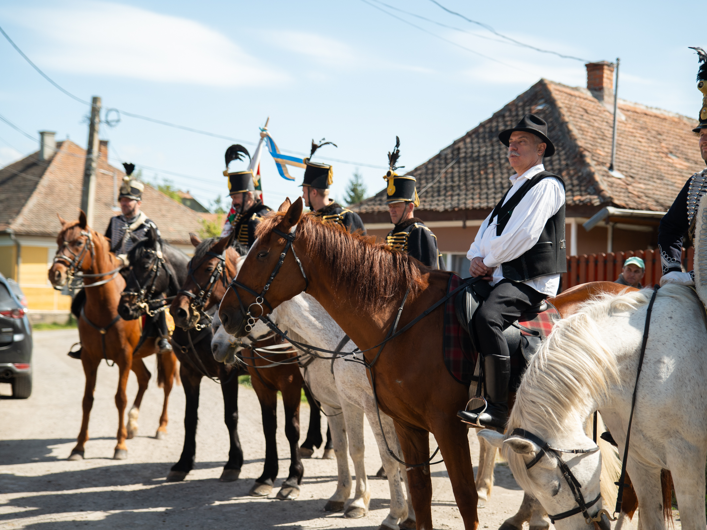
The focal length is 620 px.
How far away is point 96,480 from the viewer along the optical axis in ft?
21.4

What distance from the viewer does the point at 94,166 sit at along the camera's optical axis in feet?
62.6

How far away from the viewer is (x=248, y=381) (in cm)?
1299

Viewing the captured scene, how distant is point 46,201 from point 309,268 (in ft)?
104

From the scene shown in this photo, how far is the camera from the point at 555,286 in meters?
3.76

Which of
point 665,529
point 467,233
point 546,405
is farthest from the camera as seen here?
point 467,233

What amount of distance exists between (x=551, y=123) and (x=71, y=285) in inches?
500

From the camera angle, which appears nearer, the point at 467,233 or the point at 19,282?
the point at 467,233

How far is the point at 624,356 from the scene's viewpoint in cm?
307

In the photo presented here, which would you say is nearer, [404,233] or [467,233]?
[404,233]

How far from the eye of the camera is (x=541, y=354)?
9.63 feet

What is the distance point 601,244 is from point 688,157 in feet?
18.8

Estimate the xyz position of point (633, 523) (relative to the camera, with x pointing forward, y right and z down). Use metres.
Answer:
(5.20, 2.35, 2.18)

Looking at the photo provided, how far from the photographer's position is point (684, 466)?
2.89 m

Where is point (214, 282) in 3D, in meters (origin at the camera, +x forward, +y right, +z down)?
(6.33, -1.42, 0.18)

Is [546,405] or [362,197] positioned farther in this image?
[362,197]

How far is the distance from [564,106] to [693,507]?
49.9ft

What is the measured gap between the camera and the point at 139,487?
6299 mm

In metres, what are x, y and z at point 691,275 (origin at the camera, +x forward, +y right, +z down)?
(3.52, 1.92, 0.06)

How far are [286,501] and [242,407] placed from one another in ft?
15.2

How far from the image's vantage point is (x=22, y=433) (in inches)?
337

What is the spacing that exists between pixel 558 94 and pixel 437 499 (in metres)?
14.1

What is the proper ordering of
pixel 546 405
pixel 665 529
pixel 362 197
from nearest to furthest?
pixel 546 405
pixel 665 529
pixel 362 197
